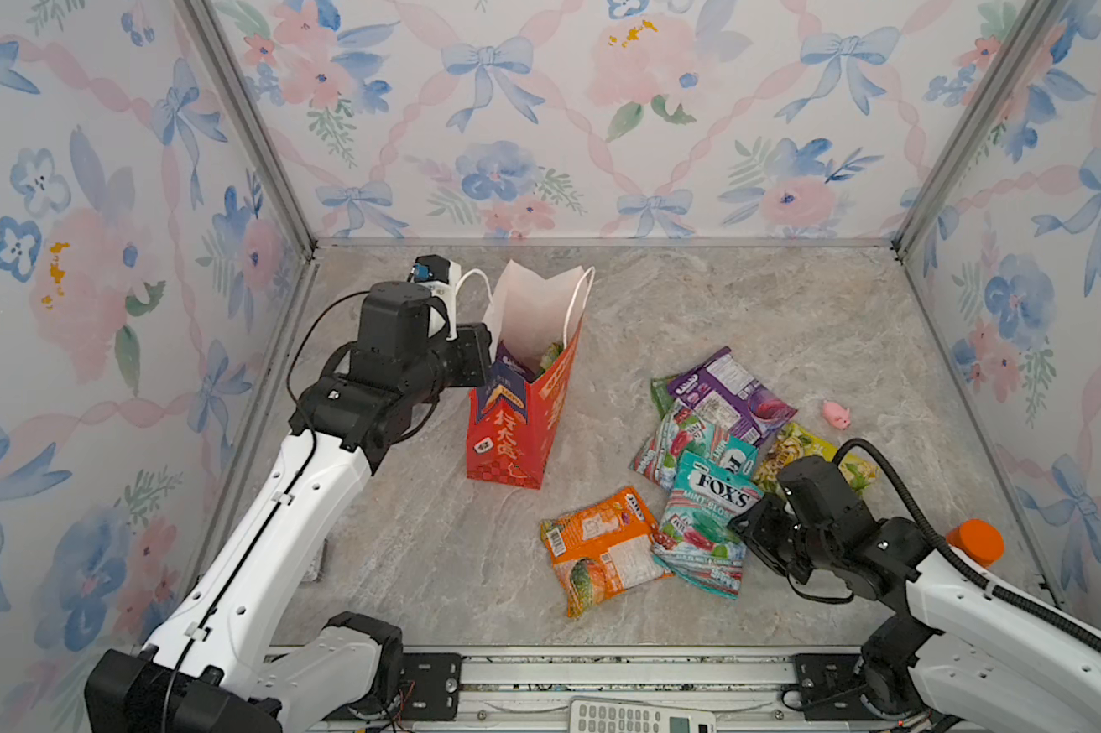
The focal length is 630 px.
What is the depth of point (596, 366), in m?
1.05
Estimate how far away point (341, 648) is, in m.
0.61
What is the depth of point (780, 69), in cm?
99.8
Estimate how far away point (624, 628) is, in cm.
80.2
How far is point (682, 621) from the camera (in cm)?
80.6
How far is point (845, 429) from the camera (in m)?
0.97
